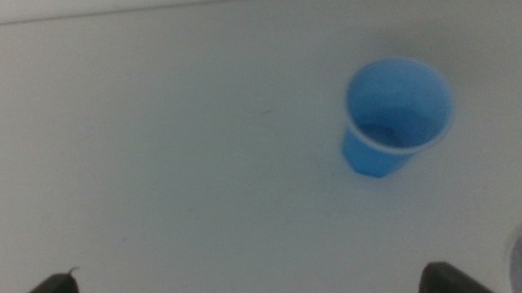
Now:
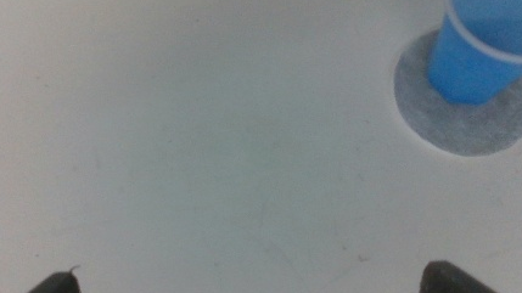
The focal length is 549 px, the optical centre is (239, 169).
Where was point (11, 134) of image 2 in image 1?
[157, 260]
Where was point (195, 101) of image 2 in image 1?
[320, 253]
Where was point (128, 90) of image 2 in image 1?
[261, 233]
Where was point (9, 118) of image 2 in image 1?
[156, 245]
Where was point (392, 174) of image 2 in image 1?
out of view
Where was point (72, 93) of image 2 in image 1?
[212, 228]
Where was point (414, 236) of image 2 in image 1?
out of view
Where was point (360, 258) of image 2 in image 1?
out of view
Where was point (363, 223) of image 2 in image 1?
out of view
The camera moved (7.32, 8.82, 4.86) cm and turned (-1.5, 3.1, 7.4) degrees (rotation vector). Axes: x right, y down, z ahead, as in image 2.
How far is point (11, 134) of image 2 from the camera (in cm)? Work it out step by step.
In image 1: (157, 260)
Lens distortion: small
With the camera's turn undone = (157, 260) rotated by (1.5, -3.1, -7.4) degrees = (138, 258)
Disparity in x = 138 - 11 = 127 px
Pixels from centre = 138 - 239 = -101 px
Depth = (focal length × move right - pixels from centre × move ahead) / disparity = (549 × 7.32 - (-101) × 4.86) / 127 = (4018.68 - (-490.86)) / 127 = 4509.54 / 127 = 35.5 cm
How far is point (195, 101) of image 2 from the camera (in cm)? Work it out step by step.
In image 1: (320, 253)
Lens distortion: small
With the camera's turn undone = (320, 253) rotated by (1.5, -3.1, -7.4) degrees = (299, 229)
Disparity in y = 229 - 101 = 128 px
Pixels from centre = 229 - 169 = 60 px
Depth = (focal length × move down - pixels from centre × move ahead) / disparity = (549 × 8.82 - 60 × 4.86) / 128 = (4842.18 - 291.6) / 128 = 4550.58 / 128 = 35.6 cm
